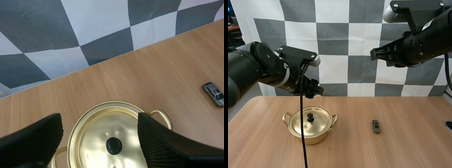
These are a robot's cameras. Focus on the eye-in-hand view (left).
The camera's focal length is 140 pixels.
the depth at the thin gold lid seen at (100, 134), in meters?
0.266 m

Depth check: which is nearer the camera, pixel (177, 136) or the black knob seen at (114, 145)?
pixel (177, 136)

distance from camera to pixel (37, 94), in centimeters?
39.9 cm

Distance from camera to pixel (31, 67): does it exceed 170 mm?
yes

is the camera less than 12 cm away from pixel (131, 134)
no

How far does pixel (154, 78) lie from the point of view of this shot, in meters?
0.386 m

